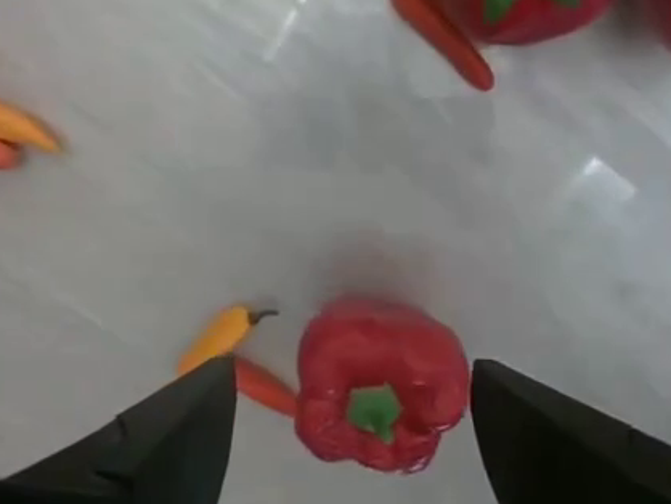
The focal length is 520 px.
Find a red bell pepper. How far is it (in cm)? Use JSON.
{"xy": [382, 386], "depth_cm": 18.9}
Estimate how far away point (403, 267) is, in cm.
24.2
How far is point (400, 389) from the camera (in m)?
0.189
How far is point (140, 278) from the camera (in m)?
0.258
